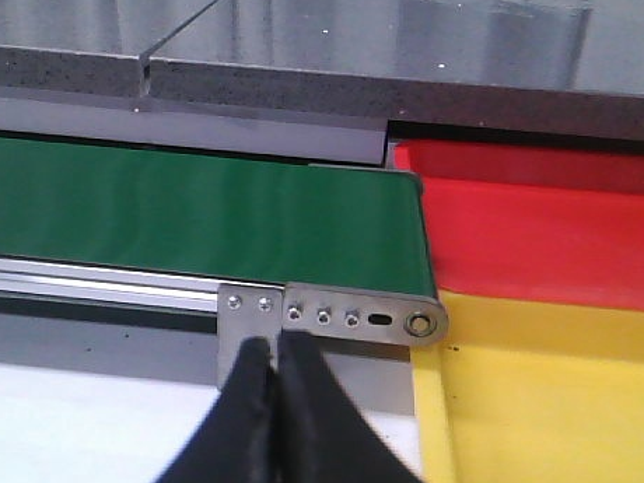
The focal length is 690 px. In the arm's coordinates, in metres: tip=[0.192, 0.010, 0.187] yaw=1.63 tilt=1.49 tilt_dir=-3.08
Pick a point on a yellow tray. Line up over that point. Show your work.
Yellow tray: pixel (581, 426)
Going straight down, the gripper lands: below the picture
Error right in the picture ≈ 0.155 m
Error up in the picture ≈ 0.183 m
Picture right, in the arm's axes = (cos(yaw), sin(yaw)) = (cos(1.63), sin(1.63)) = (-0.059, 0.998)
Picture up, in the arm's axes = (-sin(yaw), cos(yaw)) = (-0.998, -0.059)
Move = error right * picture right + error up * picture up = 0.155 * (-0.059, 0.998) + 0.183 * (-0.998, -0.059) = (-0.192, 0.144) m
Target = tip + move = (0.192, 0.010) + (-0.192, 0.144) = (0.000, 0.154) m
Distance to move = sqrt((-0.192)^2 + 0.144^2) = 0.240 m
Lined up already (within 0.02 m)? 0.240 >= 0.02, so no
